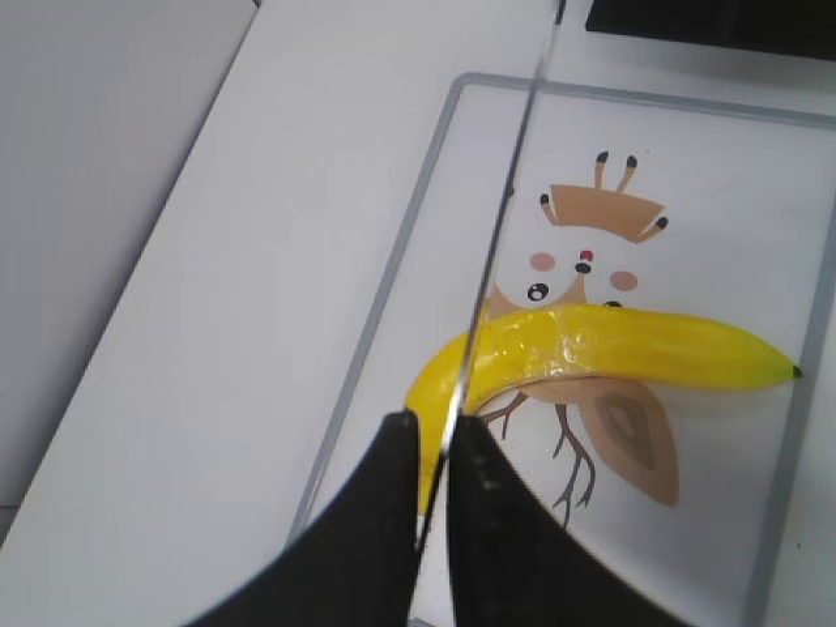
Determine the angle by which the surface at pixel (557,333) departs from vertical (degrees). 87
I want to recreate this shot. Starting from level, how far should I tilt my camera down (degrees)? 65
